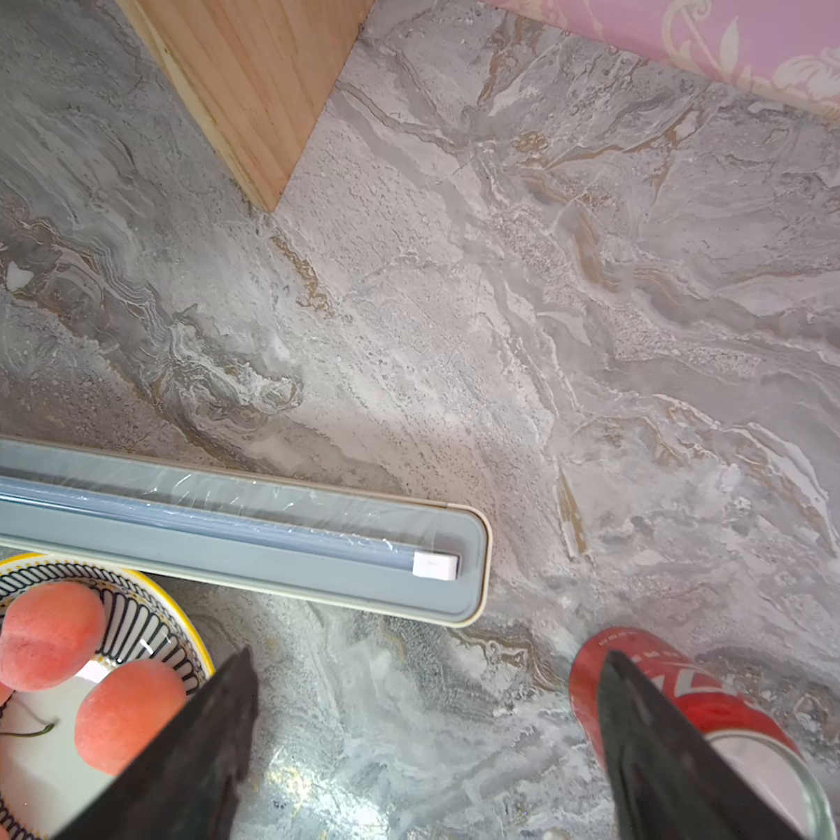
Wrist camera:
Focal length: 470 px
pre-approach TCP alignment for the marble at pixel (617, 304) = 126 mm to the right, 9 mm up
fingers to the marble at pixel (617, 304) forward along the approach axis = 243 mm
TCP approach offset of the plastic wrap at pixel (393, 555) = 112 mm
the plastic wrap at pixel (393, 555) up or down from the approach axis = down
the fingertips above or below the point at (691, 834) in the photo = above
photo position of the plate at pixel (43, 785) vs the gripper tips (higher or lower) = lower
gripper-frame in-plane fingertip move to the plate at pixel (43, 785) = 216 mm to the left, 210 mm down
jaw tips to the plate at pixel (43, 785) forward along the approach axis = 87 mm
